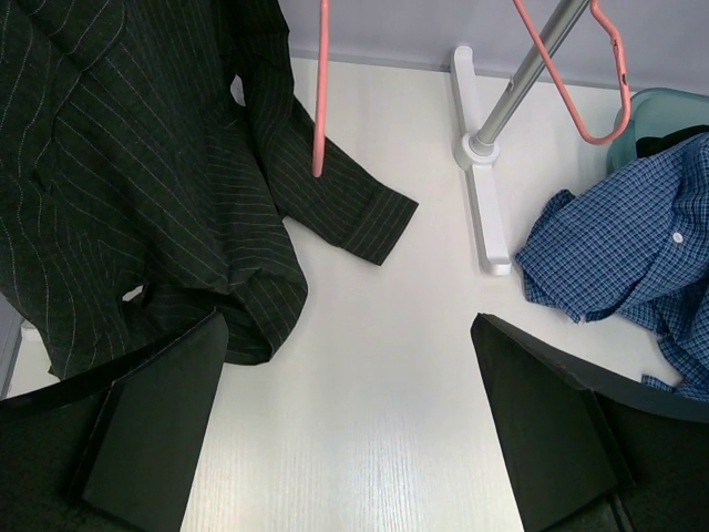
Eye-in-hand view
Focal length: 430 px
(1) For the log: distance between pixel x=562, y=253 and pixel x=82, y=109? (Unit: centimetres)
Solution: 50.6
(2) How far back from the lens is pixel x=506, y=364? (Unit: centimetres)
Solution: 12.1
(3) Now find how far pixel x=627, y=514 is from pixel x=495, y=344. (Unit: centimetres)
Solution: 6.2
(4) distance from camera to pixel x=627, y=514? (Unit: centimetres)
Solution: 7.2
(5) How much greater is the camera distance to pixel x=669, y=181 than to pixel x=495, y=344? (Unit: centimetres)
Solution: 39.0
(6) What is the true 3D distance from pixel x=685, y=43 to pixel x=506, y=364? (Unit: centimetres)
Solution: 80.8
